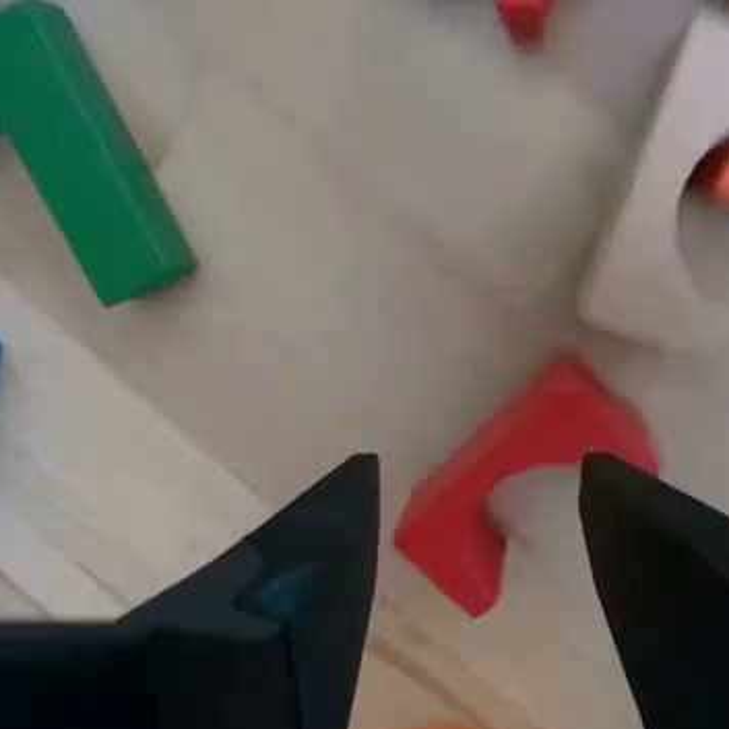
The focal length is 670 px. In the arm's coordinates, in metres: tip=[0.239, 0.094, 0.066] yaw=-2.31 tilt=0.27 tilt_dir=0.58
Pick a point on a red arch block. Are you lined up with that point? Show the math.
Red arch block: at (566, 420)
Spot straight below the gripper: (524, 396)
Offset right in the picture ≈ 0.010 m
Offset up in the picture ≈ -0.003 m
Picture right, in the arm's axes = (cos(yaw), sin(yaw)) = (cos(-2.31), sin(-2.31)) = (-0.674, -0.739)
Picture up, in the arm's axes = (-sin(yaw), cos(yaw)) = (0.739, -0.674)
Move = offset right × picture right + offset up × picture up = 0.010 × (-0.674, -0.739) + (-0.003) × (0.739, -0.674) = (-0.009, -0.005) m
Goal = tip + move = (0.239, 0.094) + (-0.009, -0.005) = (0.230, 0.089) m
Length of the move = √((-0.009)² + (-0.005)²) = 0.010 m
Lined up (within 0.02 m)? 0.010 < 0.02, so yes
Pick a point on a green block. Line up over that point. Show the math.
Green block: at (29, 62)
Spot straight below the gripper: (524, 396)
Offset right in the picture ≈ -0.125 m
Offset up in the picture ≈ 0.074 m
Picture right, in the arm's axes = (cos(yaw), sin(yaw)) = (cos(-2.31), sin(-2.31)) = (-0.674, -0.739)
Picture up, in the arm's axes = (-sin(yaw), cos(yaw)) = (0.739, -0.674)
Move = offset right × picture right + offset up × picture up = -0.125 × (-0.674, -0.739) + 0.074 × (0.739, -0.674) = (0.139, 0.042) m
Goal = tip + move = (0.239, 0.094) + (0.139, 0.042) = (0.378, 0.136) m
Length of the move = √(0.139² + 0.042²) = 0.145 m
Lined up before the move (within 0.02 m)? 0.145 ≥ 0.02, so no
